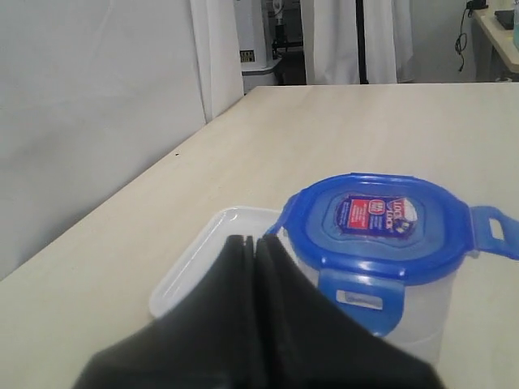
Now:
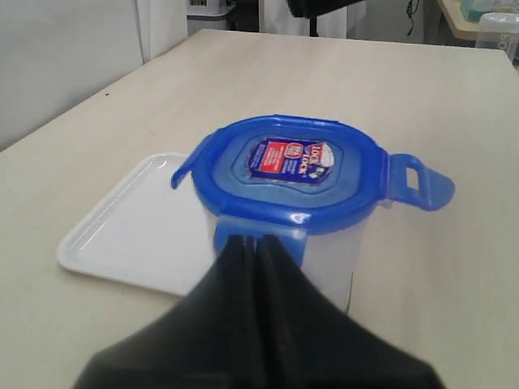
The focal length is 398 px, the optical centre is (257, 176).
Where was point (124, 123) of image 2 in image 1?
[195, 180]
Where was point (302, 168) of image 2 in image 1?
[388, 224]
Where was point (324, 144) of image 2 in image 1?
[405, 200]
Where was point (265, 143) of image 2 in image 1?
[348, 200]
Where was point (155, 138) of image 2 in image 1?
[224, 192]
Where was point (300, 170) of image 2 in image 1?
[386, 225]
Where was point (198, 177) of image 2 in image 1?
[293, 235]
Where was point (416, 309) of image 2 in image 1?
[506, 358]
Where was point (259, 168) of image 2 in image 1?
[347, 225]
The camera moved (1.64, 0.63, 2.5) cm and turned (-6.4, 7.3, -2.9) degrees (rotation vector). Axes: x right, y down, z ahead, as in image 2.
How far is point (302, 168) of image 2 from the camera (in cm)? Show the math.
Same point in image 1: (388, 224)
Lens distortion: small
Corrected for the turn = (388, 224) rotated by (6.4, -7.3, 2.9) degrees = (332, 183)
Disparity in x = 332 − 302 = 30 px
Pixels from centre = 332 − 257 = 75 px
Depth = (focal length × move right − pixels from centre × move ahead) ÷ disparity = (398 × 1.64 − 75 × 2.5) ÷ 30 = (652.72 − 187.5) ÷ 30 = 465.22 ÷ 30 = 15.5 cm
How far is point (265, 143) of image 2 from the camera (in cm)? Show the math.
Same point in image 1: (348, 200)
Lens distortion: small
Corrected for the turn = (348, 200) rotated by (6.4, -7.3, 2.9) degrees = (296, 159)
Disparity in x = 296 − 265 = 31 px
Pixels from centre = 296 − 257 = 39 px
Depth = (focal length × move right − pixels from centre × move ahead) ÷ disparity = (398 × 1.64 − 39 × 2.5) ÷ 31 = (652.72 − 97.5) ÷ 31 = 555.22 ÷ 31 = 17.9 cm
